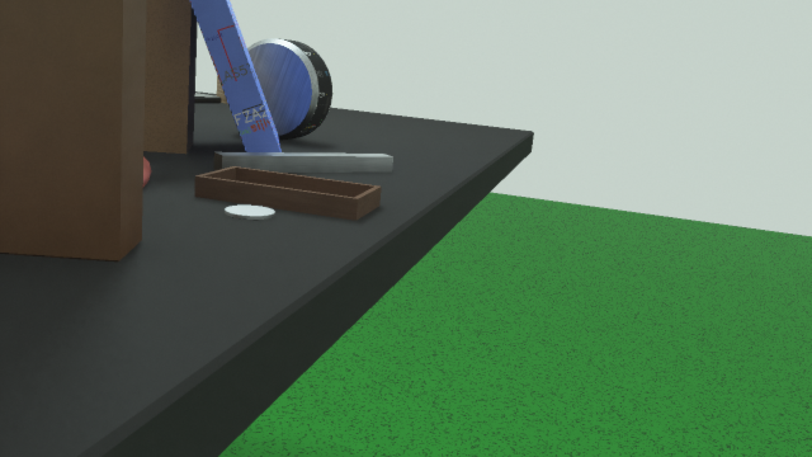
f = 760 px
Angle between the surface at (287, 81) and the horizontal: 90°
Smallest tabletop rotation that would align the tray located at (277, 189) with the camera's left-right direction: 13°
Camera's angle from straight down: 77°
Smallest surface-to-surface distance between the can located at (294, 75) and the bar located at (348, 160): 0.111 m
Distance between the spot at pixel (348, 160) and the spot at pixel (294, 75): 0.146 m
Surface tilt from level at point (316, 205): 90°
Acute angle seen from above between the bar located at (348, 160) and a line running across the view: 34°
